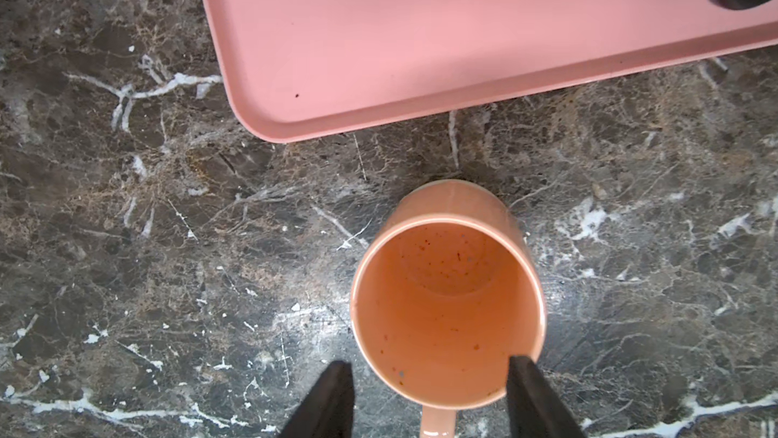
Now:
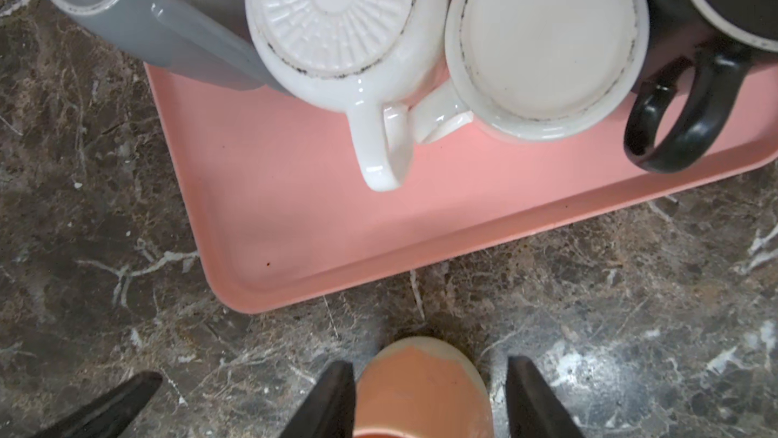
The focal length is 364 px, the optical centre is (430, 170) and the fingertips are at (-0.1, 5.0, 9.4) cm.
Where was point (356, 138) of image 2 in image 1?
out of view
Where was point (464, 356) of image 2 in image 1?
[498, 201]
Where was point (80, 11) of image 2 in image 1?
out of view
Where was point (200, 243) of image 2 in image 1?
[223, 61]
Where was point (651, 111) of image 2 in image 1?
out of view
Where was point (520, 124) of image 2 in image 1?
out of view
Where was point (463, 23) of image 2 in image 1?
out of view
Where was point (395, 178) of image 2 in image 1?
out of view
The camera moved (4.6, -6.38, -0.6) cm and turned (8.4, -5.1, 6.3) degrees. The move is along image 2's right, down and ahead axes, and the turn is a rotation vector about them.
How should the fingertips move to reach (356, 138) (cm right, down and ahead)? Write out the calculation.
In image 1: out of view, so can't triangulate
Depth by eye ≈ 16.3 cm
Right of the camera = (x − centre x) × depth / focal length = (356 − 430) × 16.3 / 364 = -3.3 cm
Down from the camera = (y − centre y) × depth / focal length = (138 − 170) × 16.3 / 364 = -1.4 cm
Offset = (right, down, depth) − fingertips = (-3.3, -1.4, 16.3) − (-0.1, 5.0, 9.4) = (-3.2, -6.4, 6.9) cm
Between the fingers? no
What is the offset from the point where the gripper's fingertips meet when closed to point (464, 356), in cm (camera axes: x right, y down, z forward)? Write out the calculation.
In image 1: (498, 201)
Lens distortion: small, but non-square pixels can throw off triangulation
Depth by eye ≈ 22.9 cm
Right of the camera ≈ 2.1 cm
Down from the camera ≈ 11.0 cm
Offset = (right, down, depth) − fingertips = (2.1, 11.0, 22.9) − (-0.1, 5.0, 9.4) = (2.2, 6.0, 13.5) cm
Between the fingers? no
